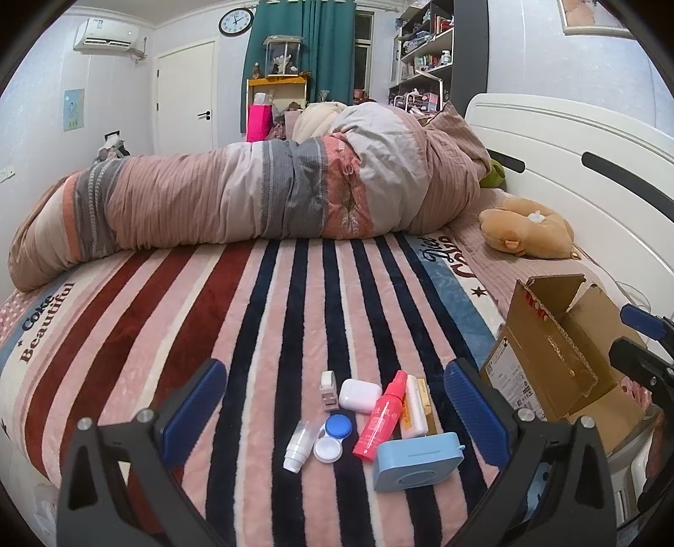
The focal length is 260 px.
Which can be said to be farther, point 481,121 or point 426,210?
point 481,121

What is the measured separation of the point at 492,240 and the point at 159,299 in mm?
715

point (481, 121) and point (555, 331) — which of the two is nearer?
point (555, 331)

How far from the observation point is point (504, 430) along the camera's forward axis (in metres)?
0.058

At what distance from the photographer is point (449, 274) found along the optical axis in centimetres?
55.6

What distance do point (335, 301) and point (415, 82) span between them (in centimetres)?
222.5

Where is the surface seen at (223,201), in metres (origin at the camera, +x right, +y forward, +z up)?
(-0.253, 0.518, 0.186)

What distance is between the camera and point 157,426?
5.6 centimetres

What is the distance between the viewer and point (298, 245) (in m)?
0.629

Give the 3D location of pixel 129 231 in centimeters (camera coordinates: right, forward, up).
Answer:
(-51.6, 48.3, 13.3)

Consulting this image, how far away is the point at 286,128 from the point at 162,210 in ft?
7.046

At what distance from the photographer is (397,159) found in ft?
1.704

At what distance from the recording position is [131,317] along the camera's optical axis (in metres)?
0.364

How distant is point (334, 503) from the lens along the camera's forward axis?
19.2 cm

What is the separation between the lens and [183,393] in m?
0.074

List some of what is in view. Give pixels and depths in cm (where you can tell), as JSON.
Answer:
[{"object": "plush toy", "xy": [527, 232], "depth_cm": 45.9}, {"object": "cardboard box", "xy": [560, 366]}, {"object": "striped blanket", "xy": [295, 303], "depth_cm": 45.0}, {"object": "rolled duvet", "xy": [261, 198], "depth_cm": 53.5}]

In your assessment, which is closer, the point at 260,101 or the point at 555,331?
the point at 555,331

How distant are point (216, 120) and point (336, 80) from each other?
142.1 cm
